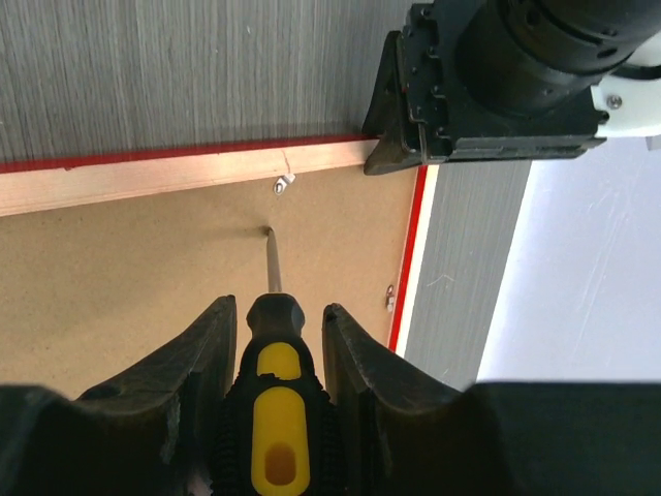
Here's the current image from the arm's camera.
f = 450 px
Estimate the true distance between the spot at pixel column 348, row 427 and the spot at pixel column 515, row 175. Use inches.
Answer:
19.4 in
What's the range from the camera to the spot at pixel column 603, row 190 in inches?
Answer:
20.9 in
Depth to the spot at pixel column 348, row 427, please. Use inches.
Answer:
3.6 in
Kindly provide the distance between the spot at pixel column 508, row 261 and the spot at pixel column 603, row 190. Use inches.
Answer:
5.2 in
